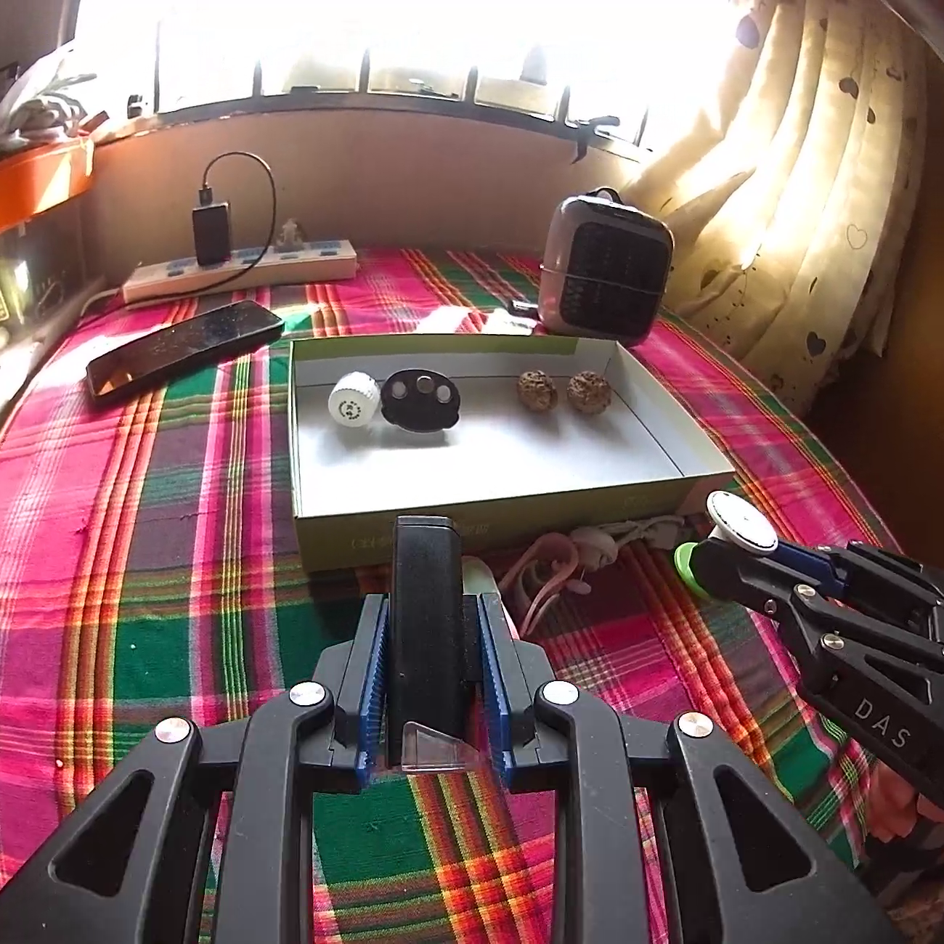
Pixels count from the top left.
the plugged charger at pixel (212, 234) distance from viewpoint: 14 inches
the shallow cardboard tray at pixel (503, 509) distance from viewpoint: 7 inches
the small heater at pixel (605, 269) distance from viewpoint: 13 inches
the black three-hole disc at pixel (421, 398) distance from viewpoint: 10 inches
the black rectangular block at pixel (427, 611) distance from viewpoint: 4 inches
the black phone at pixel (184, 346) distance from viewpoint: 11 inches
